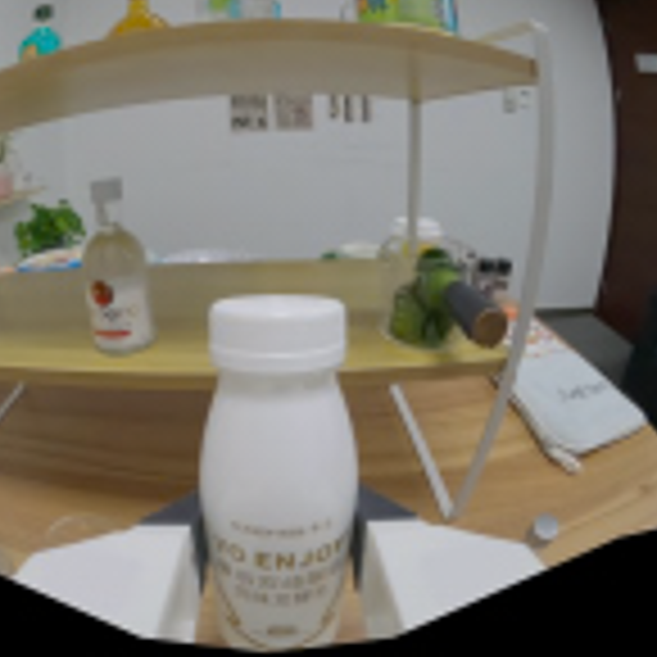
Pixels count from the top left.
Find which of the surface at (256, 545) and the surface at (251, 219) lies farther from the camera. Looks like the surface at (251, 219).
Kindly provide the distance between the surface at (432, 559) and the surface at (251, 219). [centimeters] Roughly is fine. It comes to 204 centimetres.
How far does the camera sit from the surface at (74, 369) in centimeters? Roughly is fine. 19 centimetres.
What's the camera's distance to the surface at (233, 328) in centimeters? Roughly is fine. Close to 9 centimetres.
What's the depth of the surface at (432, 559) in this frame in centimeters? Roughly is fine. Around 8 centimetres.
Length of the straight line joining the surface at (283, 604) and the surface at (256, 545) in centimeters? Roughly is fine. My estimate is 3 centimetres.
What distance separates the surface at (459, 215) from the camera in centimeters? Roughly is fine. That's 212 centimetres.
